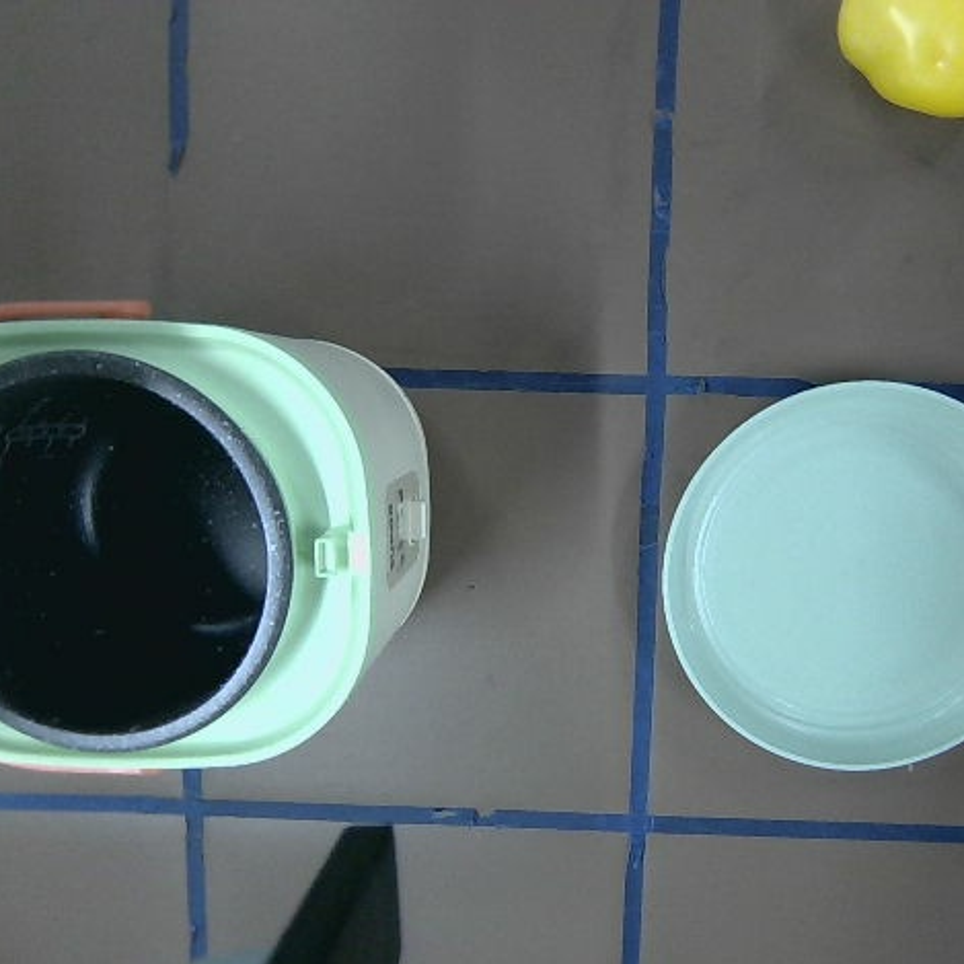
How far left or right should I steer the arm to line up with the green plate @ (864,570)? For the green plate @ (864,570): 0.12 m to the right.
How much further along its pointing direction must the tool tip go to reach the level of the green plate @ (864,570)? 0.33 m more.
